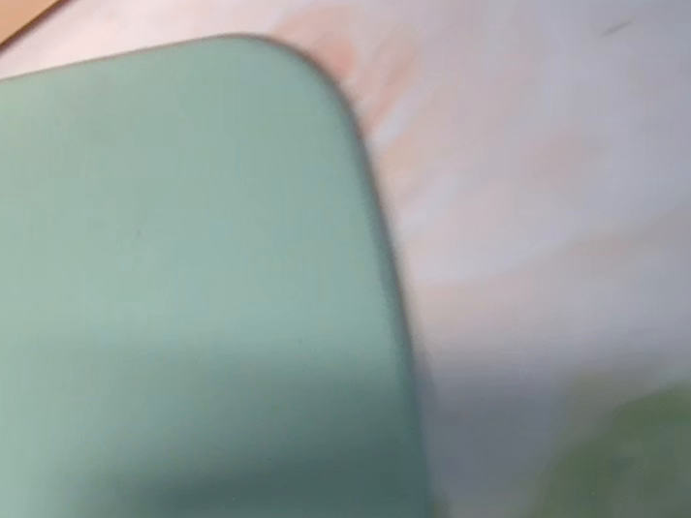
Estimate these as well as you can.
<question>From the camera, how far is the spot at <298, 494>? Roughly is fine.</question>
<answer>around 4 in</answer>
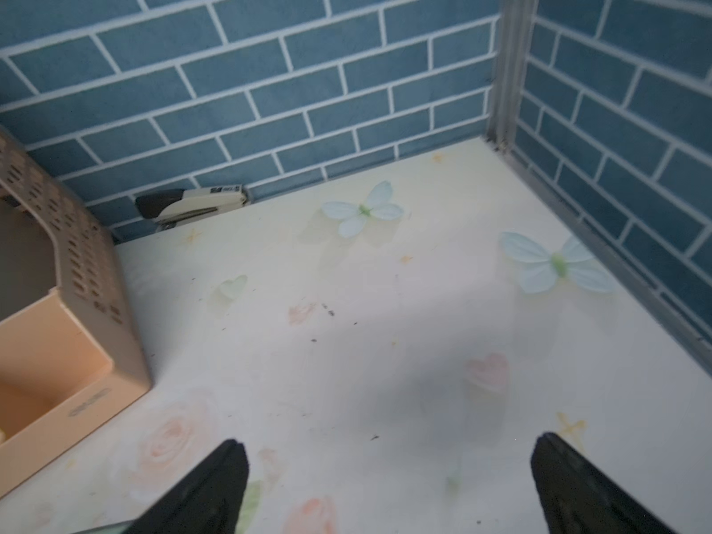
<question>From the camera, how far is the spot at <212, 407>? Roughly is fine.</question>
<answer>around 11 in</answer>
